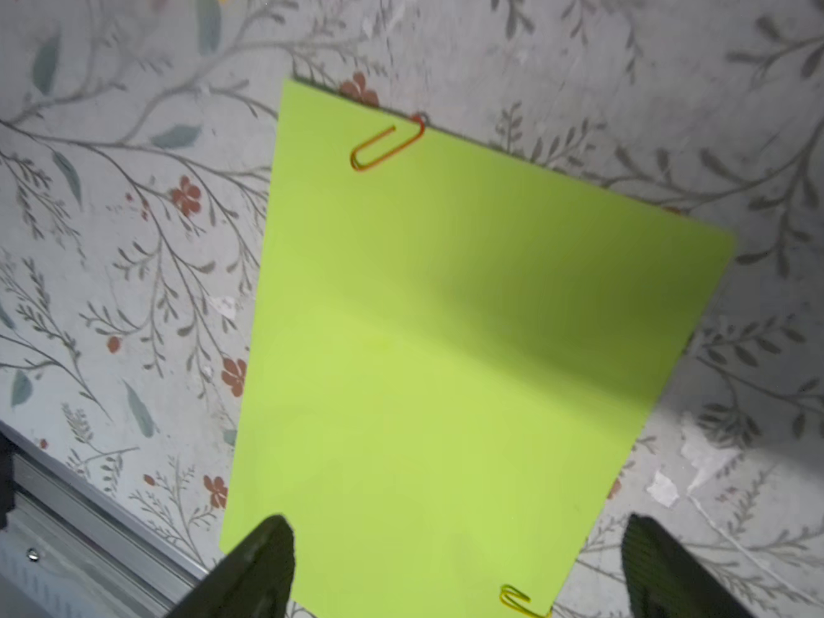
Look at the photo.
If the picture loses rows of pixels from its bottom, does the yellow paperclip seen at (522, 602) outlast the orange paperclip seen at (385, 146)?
no
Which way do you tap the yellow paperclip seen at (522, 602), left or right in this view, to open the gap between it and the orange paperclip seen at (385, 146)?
right
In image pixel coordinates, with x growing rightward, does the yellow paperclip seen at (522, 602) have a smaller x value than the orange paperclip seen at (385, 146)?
no
